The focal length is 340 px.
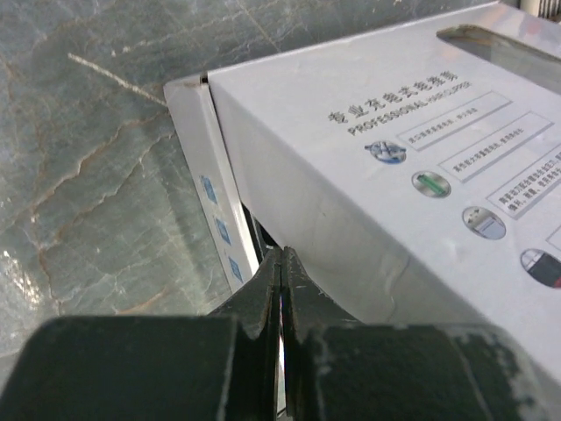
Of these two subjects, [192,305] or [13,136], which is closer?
[13,136]

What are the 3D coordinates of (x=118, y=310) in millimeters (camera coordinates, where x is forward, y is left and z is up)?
(220, 108, -63)

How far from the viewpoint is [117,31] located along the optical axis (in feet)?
0.592

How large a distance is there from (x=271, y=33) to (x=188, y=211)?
0.436ft

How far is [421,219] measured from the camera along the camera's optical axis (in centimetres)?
10.5

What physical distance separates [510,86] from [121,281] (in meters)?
0.244

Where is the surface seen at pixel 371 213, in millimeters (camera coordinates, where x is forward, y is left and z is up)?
(106, -26, -1)

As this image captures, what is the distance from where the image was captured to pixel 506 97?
6.20 inches

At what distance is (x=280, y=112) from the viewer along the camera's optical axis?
0.140 m

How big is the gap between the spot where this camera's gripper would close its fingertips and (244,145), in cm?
5.1

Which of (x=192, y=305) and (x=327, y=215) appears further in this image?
(x=192, y=305)

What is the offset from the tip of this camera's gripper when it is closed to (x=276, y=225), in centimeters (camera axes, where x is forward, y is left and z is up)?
(1.1, 0.3, 1.2)

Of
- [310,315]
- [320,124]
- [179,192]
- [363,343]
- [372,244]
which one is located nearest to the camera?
[363,343]

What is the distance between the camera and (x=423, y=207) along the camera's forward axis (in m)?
0.109

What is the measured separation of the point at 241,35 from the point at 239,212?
0.119 metres

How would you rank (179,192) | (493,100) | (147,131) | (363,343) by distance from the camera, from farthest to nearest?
(179,192), (147,131), (493,100), (363,343)

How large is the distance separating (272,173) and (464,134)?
78mm

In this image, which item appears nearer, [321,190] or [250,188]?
[321,190]

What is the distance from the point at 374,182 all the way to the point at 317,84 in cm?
6.5

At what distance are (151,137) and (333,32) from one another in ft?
0.520

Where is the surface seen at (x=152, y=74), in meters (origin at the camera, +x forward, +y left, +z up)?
(0.196, 0.076, 0.079)

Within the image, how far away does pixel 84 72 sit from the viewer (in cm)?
17.7

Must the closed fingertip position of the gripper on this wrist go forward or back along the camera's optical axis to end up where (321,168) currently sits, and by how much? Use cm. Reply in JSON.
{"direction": "back", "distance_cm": 3.1}

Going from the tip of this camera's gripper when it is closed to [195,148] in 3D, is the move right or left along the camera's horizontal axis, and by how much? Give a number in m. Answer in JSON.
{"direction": "left", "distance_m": 0.048}

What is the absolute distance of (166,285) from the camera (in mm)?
235

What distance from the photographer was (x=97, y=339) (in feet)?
0.107

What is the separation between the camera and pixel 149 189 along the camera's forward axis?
21.2 cm
